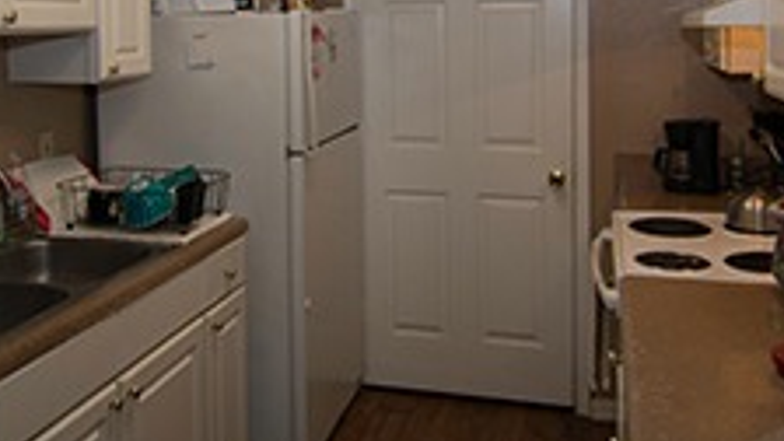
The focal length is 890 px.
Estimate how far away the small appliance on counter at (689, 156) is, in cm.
315.2
